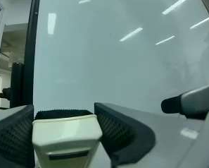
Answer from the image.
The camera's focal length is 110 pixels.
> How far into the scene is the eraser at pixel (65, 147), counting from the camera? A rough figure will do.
That's 68mm.
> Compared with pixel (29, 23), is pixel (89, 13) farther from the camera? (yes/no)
yes
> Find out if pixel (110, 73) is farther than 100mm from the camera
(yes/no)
yes
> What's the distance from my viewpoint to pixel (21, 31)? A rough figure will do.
Around 1301mm.
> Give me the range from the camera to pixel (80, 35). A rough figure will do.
Around 200mm.
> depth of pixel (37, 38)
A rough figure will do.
Maybe 162mm.
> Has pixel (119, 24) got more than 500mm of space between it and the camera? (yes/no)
no
